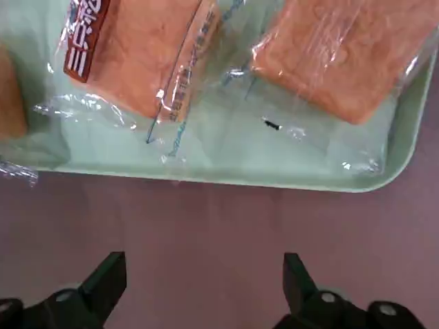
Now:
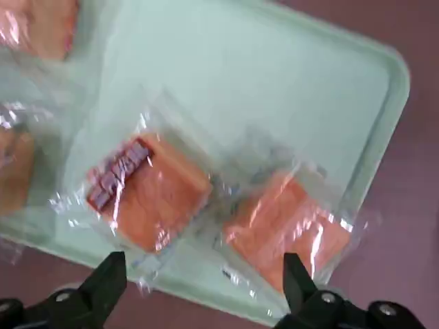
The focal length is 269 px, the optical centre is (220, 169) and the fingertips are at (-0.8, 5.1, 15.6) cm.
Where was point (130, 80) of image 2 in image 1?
out of view
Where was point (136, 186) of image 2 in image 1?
[115, 28]
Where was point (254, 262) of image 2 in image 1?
[300, 84]
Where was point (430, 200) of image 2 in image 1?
out of view
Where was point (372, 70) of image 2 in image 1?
out of view
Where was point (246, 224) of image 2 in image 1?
[278, 26]
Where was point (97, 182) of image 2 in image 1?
[68, 42]
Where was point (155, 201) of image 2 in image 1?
[145, 44]
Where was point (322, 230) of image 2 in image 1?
out of view
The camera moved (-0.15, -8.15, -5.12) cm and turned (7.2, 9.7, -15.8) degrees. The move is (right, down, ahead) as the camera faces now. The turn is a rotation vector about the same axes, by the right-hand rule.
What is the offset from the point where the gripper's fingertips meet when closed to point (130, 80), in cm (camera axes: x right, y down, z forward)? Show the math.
Same point in image 1: out of view, so can't triangulate
Estimated depth: about 23.0 cm
Right of the camera = (x - centre x) * depth / focal length = (130 - 220) * 23.0 / 269 = -7.7 cm
Down from the camera = (y - centre y) * depth / focal length = (80 - 169) * 23.0 / 269 = -7.6 cm
Offset = (right, down, depth) - fingertips = (-7.7, -7.6, 23.0) - (-0.8, 5.1, 15.6) = (-6.9, -12.7, 7.4) cm
Between the fingers? no
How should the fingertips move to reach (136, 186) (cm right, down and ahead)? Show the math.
Same point in image 1: (115, 28)
Lens distortion: small
Corrected for the turn = (115, 28) rotated by (-7.2, -9.7, 15.8) degrees = (107, 31)
Disparity in y = 31 - 186 = -155 px
Pixels from centre = 31 - 169 = -138 px
Depth = (focal length * move down - pixels from centre * move ahead) / disparity = (269 * (-8.15) - (-138) * (-5.12)) / (-155) = (-2192.35 - 706.56) / (-155) = -2898.91 / (-155) = 18.7 cm
Right of the camera = (x - centre x) * depth / focal length = (136 - 220) * 18.7 / 269 = -5.8 cm
Down from the camera = (y - centre y) * depth / focal length = (186 - 169) * 18.7 / 269 = 1.2 cm
Offset = (right, down, depth) - fingertips = (-5.8, 1.2, 18.7) - (-0.8, 5.1, 15.6) = (-5.0, -3.9, 3.1) cm
Between the fingers? no
